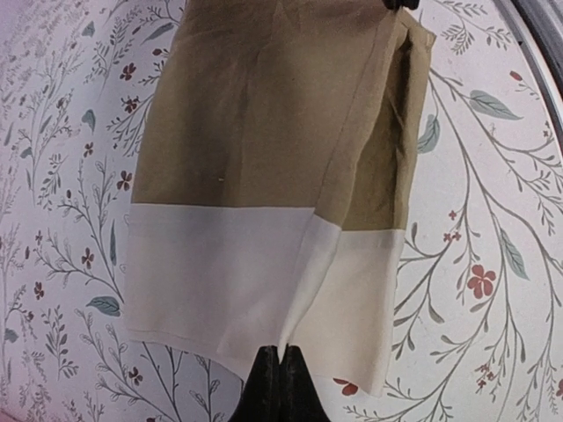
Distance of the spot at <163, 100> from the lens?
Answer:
Approx. 168 millimeters.
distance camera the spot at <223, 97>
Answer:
Approx. 159 millimeters.
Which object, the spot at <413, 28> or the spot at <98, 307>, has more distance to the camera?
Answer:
The spot at <98, 307>.
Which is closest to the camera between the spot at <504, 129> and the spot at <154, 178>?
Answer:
The spot at <504, 129>.
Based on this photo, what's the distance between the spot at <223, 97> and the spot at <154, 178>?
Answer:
Approx. 62 millimeters.
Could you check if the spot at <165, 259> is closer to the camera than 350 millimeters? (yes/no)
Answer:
Yes.
